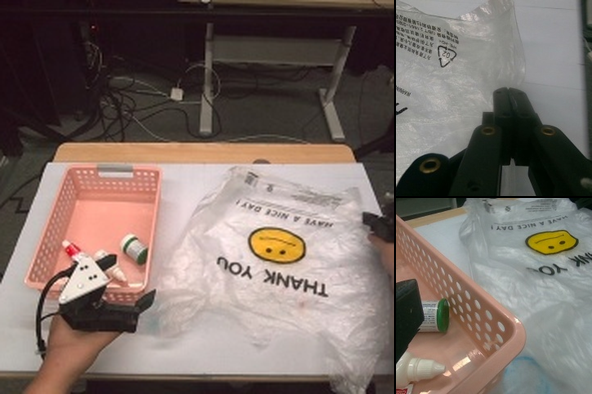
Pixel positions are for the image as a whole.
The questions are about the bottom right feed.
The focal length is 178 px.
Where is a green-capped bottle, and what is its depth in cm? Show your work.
Pixel: (437, 316)
Edge pixels: (433, 331), (434, 301)
Span in the image = sqrt((434 - 433)^2 + (331 - 301)^2) = 30 px
True span: about 3.1 cm
Distance = focal length * true span / span in the image = 178 * 3.1 / 30 = 18.4 cm
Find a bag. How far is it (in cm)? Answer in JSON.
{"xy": [574, 280], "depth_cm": 28.9}
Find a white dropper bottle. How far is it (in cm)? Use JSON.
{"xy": [415, 369], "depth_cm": 15.5}
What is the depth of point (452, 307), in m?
0.207
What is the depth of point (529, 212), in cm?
44.7
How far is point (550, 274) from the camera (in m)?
0.297
